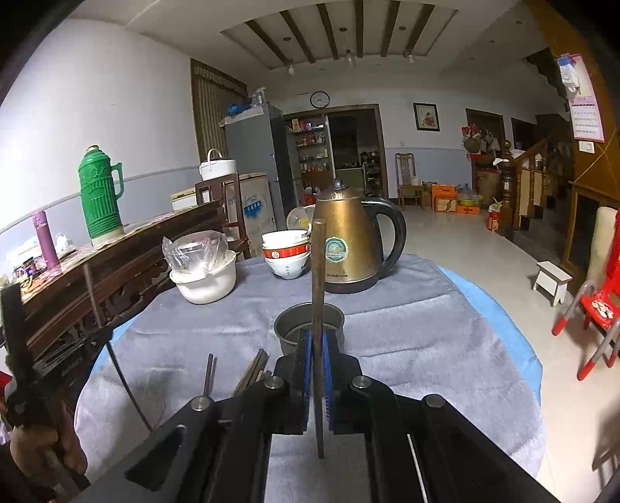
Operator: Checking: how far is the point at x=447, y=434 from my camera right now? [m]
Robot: ~0.051 m
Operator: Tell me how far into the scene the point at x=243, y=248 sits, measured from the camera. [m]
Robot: ~1.605 m
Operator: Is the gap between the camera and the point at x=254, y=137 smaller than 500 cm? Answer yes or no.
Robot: yes
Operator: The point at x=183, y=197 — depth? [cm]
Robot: ~165.6 cm
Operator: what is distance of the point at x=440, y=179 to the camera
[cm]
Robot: ~394.1 cm
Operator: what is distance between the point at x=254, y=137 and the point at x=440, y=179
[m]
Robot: ~3.492 m
